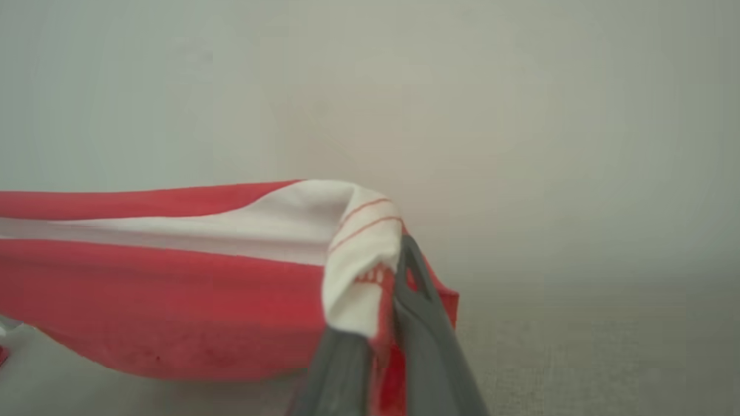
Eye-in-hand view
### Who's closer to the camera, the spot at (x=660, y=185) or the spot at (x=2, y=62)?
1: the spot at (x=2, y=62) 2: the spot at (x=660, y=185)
2

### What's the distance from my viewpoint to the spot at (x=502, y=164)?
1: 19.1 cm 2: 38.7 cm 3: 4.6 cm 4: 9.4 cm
2

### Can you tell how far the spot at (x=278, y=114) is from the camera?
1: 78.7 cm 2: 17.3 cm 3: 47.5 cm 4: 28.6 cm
3

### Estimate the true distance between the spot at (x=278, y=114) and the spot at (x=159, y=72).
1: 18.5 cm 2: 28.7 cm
1

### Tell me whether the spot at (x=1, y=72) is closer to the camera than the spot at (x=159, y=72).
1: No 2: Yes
1

